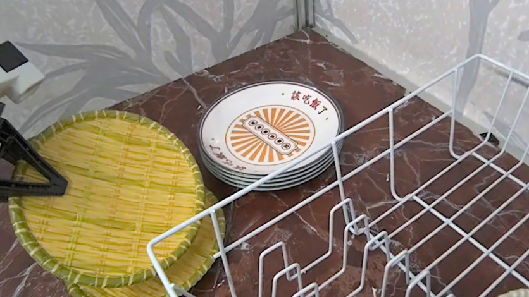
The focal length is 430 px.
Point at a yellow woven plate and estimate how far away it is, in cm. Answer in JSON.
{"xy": [129, 169], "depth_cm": 46.2}
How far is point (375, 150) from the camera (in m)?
0.595
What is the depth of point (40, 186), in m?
0.393
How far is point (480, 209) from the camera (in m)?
0.511
